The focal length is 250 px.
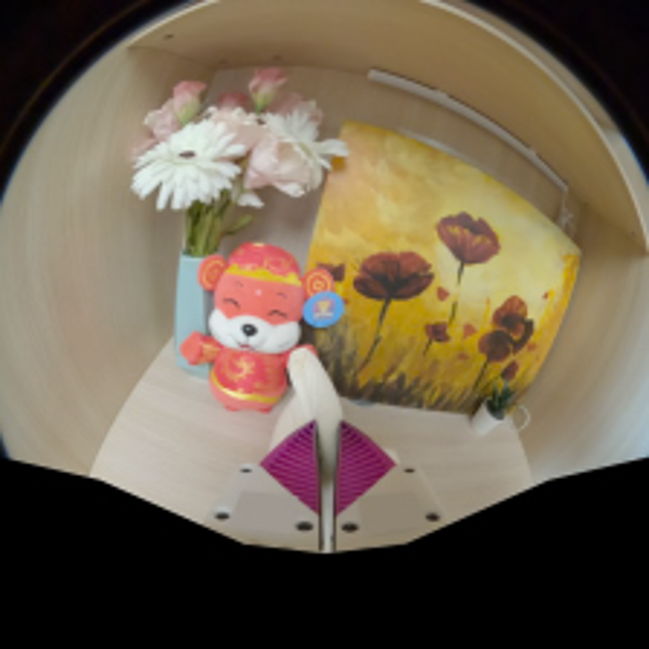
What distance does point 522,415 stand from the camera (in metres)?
0.389

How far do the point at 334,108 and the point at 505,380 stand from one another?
20.95 inches

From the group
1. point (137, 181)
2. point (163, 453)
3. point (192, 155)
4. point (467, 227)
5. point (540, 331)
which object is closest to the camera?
point (137, 181)

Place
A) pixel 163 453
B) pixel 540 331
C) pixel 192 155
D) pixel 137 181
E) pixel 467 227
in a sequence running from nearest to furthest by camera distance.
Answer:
pixel 137 181
pixel 192 155
pixel 163 453
pixel 467 227
pixel 540 331

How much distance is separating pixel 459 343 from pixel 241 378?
314mm

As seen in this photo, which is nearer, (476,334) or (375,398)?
(476,334)

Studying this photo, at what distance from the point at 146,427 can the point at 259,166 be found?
13.88 inches

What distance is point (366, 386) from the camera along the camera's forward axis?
1.266ft

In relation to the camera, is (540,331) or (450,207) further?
(540,331)

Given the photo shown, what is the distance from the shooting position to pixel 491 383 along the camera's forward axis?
38.0 cm

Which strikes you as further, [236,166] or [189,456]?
[189,456]

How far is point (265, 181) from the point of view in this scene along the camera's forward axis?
22.2cm

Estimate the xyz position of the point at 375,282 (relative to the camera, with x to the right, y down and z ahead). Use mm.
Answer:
(65, -53, 321)

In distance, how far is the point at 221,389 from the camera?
0.970 feet

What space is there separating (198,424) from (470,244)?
44.5 centimetres

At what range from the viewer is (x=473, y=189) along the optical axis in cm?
25.8

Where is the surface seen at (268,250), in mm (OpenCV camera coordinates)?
(-64, -82, 273)

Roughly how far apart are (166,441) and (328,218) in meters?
0.358

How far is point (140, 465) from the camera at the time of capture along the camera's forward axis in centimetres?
21.5

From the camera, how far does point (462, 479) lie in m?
0.297

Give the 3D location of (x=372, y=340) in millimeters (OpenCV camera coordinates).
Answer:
(67, 24, 353)

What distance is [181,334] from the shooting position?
0.302m

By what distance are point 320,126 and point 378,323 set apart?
0.944 feet
